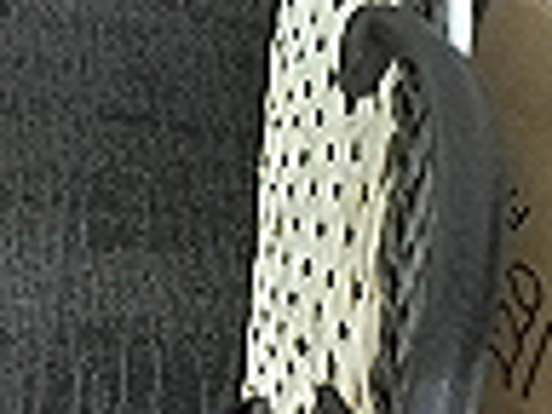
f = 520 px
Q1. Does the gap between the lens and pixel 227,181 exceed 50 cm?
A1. no

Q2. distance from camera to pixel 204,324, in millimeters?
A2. Depth: 297 mm.

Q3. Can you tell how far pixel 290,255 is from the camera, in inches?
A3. It's roughly 9.4 in from the lens.

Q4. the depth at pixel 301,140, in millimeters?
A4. The depth is 234 mm.

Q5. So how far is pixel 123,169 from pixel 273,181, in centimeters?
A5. I get 8.1 cm.

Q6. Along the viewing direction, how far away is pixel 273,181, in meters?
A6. Somewhere near 0.273 m.

